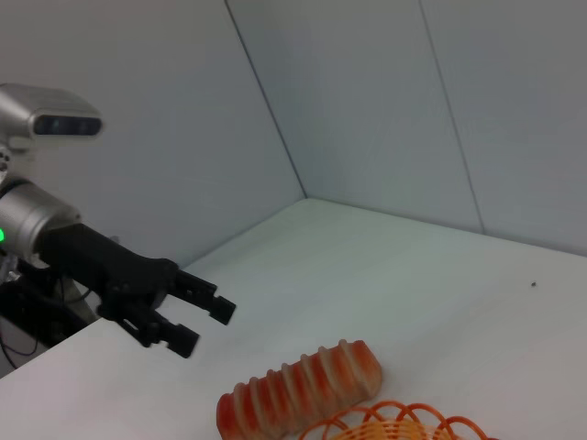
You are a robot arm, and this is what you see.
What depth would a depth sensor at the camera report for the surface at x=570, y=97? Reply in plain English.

The depth is 468 millimetres.

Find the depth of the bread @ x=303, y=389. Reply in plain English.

Somewhere near 462 millimetres.

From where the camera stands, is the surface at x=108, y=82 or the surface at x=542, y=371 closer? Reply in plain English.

The closer one is the surface at x=542, y=371.

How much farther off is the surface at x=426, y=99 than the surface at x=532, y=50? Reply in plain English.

141 millimetres more distance.

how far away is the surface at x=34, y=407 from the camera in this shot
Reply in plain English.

It's roughly 699 millimetres from the lens.

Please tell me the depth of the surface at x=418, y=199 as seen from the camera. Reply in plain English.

Its depth is about 728 millimetres.

